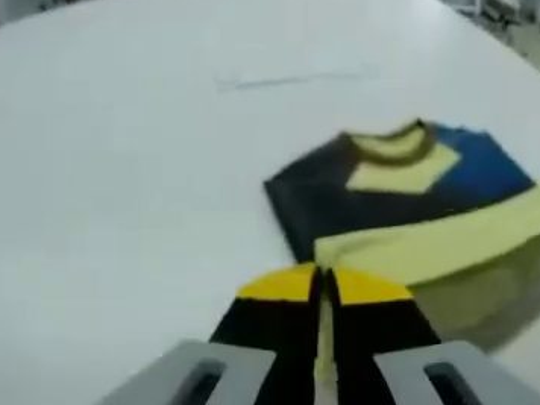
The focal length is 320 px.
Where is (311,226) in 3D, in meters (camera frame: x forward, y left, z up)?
(0.301, -0.038, -0.023)

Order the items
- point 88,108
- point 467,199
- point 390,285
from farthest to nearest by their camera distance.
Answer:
point 88,108
point 467,199
point 390,285

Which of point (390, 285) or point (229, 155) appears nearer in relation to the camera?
point (390, 285)

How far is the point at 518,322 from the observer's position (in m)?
0.227

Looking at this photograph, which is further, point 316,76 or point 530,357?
point 316,76

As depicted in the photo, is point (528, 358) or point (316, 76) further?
point (316, 76)

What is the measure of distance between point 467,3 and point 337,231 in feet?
8.633

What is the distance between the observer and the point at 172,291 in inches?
10.59

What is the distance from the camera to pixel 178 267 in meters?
0.283

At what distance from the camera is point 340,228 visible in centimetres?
29.8

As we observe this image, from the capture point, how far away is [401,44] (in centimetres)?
55.8

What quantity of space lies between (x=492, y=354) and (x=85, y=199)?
431mm

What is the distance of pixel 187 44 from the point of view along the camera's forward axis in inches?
21.17

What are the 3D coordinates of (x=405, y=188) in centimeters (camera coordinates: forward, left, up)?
(32.9, -14.6, 1.1)

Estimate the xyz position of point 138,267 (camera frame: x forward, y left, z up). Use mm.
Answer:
(281, 123, -65)

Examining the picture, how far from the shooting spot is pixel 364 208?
1.031 feet

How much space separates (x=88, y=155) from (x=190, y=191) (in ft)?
0.513

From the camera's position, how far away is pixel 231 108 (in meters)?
0.422

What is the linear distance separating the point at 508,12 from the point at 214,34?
3306 millimetres

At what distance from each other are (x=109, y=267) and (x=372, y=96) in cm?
41.2

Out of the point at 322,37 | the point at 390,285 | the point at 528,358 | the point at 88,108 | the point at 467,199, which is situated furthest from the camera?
the point at 322,37

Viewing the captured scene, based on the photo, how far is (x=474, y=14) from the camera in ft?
5.985

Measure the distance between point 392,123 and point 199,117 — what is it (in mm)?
259
